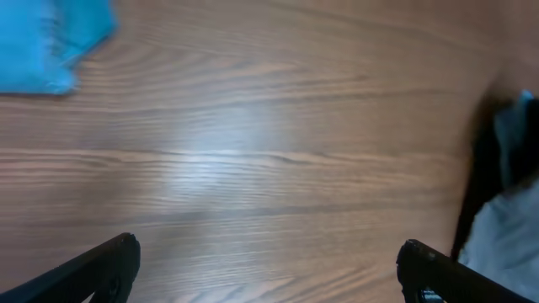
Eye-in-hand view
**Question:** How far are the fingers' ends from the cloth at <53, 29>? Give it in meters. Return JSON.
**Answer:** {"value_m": 0.285}

